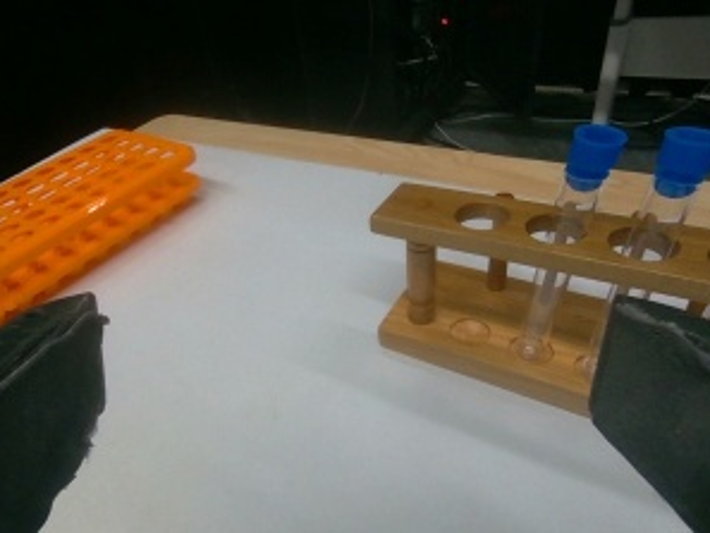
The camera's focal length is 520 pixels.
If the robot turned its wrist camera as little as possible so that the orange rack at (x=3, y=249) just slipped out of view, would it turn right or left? Right.
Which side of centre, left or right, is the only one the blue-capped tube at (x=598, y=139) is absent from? Left.
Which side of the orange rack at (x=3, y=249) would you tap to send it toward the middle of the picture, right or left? Left.
